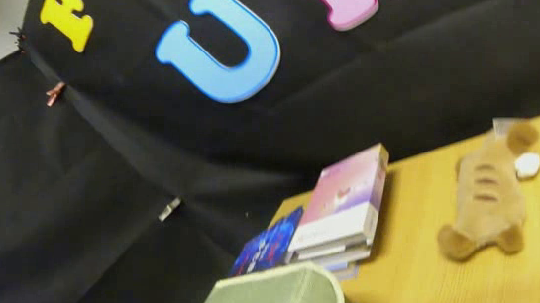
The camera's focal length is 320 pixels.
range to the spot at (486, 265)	33 centimeters
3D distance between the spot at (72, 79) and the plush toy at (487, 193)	138 centimeters
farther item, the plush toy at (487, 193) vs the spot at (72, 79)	the spot at (72, 79)
